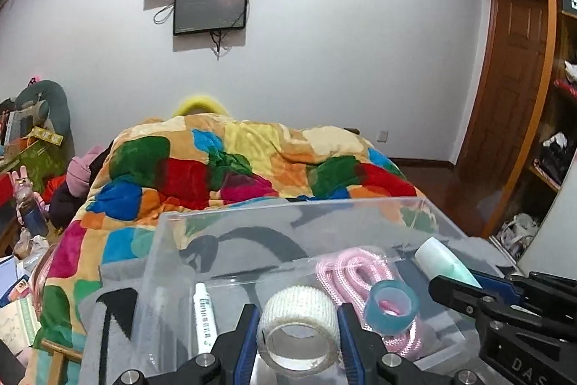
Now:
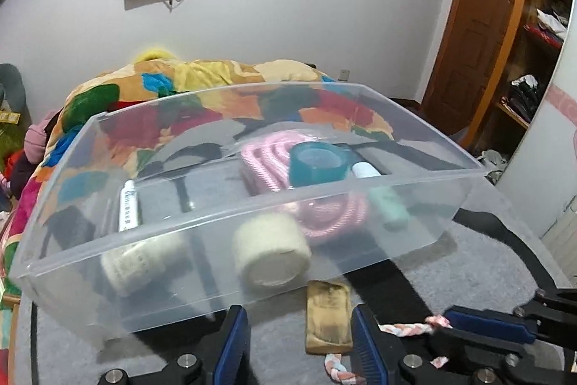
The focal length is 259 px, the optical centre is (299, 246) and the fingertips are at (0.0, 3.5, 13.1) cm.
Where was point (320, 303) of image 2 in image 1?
out of view
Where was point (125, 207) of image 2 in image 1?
[202, 317]
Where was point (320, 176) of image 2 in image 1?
[394, 320]
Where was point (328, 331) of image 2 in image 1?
out of view
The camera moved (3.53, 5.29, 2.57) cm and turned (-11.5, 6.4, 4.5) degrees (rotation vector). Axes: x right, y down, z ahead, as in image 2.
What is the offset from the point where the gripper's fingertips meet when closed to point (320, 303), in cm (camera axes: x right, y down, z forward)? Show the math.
Match in image 1: out of view, so can't triangulate
Estimated depth ~ 13.3 cm
Right of the camera = (x - centre x) * depth / focal length = (320 - 299) * 13.3 / 259 = 1.1 cm
Down from the camera = (y - centre y) * depth / focal length = (303 - 246) * 13.3 / 259 = 2.9 cm
Offset = (right, down, depth) - fingertips = (1.1, 2.9, 13.3) - (0.0, 3.5, 13.1) = (1.1, -0.6, 0.2) cm
Between the fingers? yes
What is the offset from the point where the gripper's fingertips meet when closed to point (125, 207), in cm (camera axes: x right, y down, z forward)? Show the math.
Match in image 1: (202, 317)
Lens distortion: too large to triangulate
Estimated depth ~ 16.0 cm
Right of the camera ~ -13.1 cm
Down from the camera ~ -2.9 cm
Offset = (right, down, depth) - fingertips = (-13.1, -2.9, 16.0) - (0.0, 3.5, 13.1) = (-13.1, -6.4, 2.9) cm
Between the fingers? no
